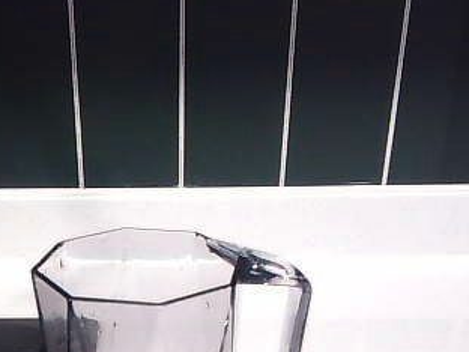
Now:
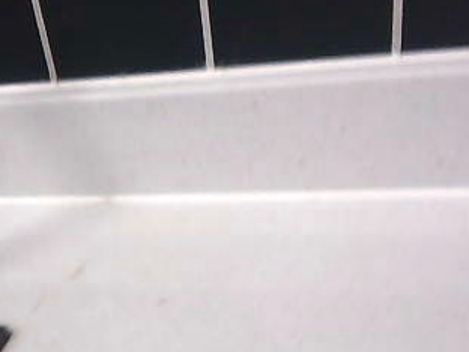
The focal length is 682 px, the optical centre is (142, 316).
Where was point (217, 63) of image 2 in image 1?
[185, 185]
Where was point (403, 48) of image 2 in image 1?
[285, 183]
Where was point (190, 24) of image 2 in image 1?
[172, 162]
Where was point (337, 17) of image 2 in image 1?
[252, 165]
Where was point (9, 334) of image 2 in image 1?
[95, 324]
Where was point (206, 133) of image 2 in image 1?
[178, 222]
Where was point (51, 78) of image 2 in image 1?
[80, 187]
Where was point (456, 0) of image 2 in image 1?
[311, 162]
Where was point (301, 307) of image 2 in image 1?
[254, 309]
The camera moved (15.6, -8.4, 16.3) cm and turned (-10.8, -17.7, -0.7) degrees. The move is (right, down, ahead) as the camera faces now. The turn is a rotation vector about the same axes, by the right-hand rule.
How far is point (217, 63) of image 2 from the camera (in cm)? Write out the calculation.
Same point in image 1: (185, 185)
Lens distortion: small
With the camera's turn undone = (185, 185) rotated by (10.8, 17.7, 0.7) degrees = (421, 30)
Shift in x = 421 - 217 = 204 px
Pixels from centre = 421 - 142 = 279 px
Depth = (focal length * move right - pixels from centre * move ahead) / shift = (682 * 15.6 - 279 * 16.3) / 204 = (10639.2 - 4547.7) / 204 = 6091.5 / 204 = 29.9 cm
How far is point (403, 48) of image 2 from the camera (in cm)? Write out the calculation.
Same point in image 1: (285, 183)
Lens distortion: small
With the camera's turn undone = (285, 183) rotated by (10.8, 17.7, 0.7) degrees = (550, 18)
Shift in x = 550 - 403 = 147 px
Pixels from centre = 550 - 142 = 408 px
Depth = (focal length * move right - pixels from centre * move ahead) / shift = (682 * 15.6 - 408 * 16.3) / 147 = (10639.2 - 6650.4) / 147 = 3988.8 / 147 = 27.1 cm
